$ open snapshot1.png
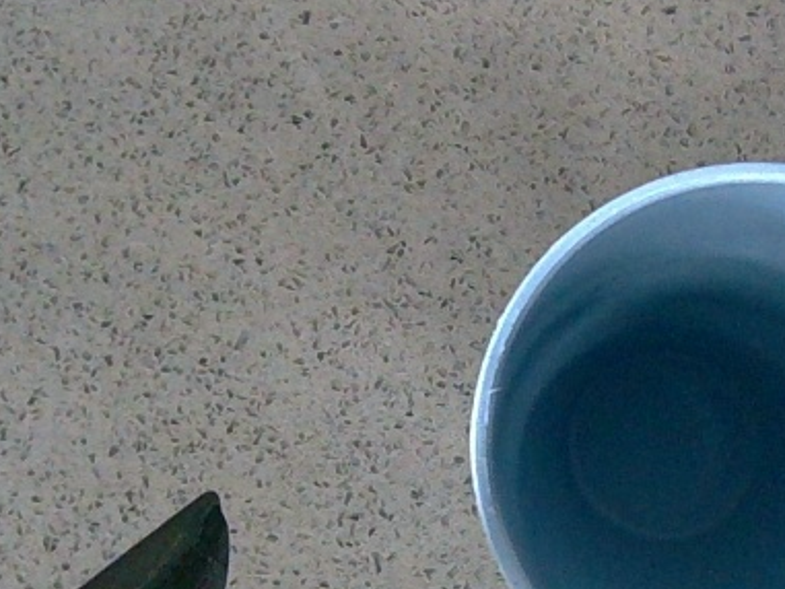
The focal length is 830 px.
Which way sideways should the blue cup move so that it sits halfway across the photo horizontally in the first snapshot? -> left
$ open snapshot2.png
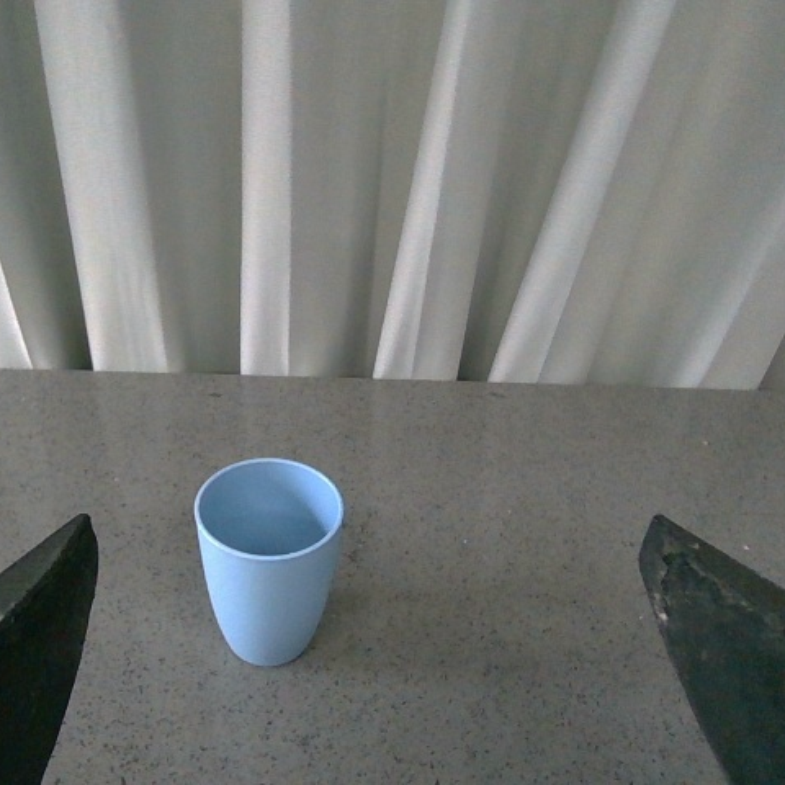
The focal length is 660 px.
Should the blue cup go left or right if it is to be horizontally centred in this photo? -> right
